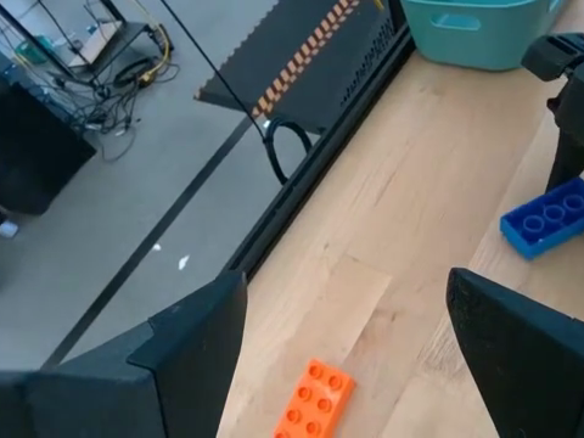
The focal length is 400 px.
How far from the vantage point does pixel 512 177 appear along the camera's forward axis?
0.311 metres

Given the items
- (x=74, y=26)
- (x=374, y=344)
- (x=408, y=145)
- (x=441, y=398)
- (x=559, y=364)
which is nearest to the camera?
(x=559, y=364)

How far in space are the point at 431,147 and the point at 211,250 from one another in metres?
1.280

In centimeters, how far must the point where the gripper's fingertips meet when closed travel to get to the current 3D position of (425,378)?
18.9

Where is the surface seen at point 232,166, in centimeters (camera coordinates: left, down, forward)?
(25.5, -23.2, 175.5)

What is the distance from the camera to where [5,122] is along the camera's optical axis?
6.138 ft

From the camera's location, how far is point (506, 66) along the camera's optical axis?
36.1 centimetres

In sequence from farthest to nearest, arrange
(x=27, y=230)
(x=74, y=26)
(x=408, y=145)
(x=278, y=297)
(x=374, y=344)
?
(x=74, y=26) → (x=27, y=230) → (x=408, y=145) → (x=278, y=297) → (x=374, y=344)

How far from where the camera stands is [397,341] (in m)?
0.279

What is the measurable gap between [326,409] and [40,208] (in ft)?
7.506

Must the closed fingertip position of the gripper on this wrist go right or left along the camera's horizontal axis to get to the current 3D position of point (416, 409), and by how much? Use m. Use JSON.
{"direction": "right", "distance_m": 0.065}

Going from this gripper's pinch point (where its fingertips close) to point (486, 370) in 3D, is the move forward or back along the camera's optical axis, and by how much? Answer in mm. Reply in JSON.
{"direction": "back", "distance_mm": 22}

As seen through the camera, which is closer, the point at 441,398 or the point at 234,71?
the point at 441,398

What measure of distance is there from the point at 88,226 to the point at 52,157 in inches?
18.38

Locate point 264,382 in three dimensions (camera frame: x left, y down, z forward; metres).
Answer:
(0.020, 0.125, 0.300)

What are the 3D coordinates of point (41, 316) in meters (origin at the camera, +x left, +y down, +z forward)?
(1.054, 0.415, 1.715)

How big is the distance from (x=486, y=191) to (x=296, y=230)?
0.546 feet

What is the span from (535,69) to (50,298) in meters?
1.979

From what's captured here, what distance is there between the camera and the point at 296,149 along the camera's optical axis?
1.605 metres

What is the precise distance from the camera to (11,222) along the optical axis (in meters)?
2.183

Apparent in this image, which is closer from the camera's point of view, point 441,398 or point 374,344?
point 441,398

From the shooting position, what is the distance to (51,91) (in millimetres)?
2459

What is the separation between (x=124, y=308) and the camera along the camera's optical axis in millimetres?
1556

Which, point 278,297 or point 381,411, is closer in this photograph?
point 381,411

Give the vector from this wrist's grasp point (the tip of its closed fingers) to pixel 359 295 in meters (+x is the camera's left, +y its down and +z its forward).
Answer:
(-0.037, 0.040, 0.200)

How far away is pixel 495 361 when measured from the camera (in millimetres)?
83

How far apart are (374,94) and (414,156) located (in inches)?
3.57
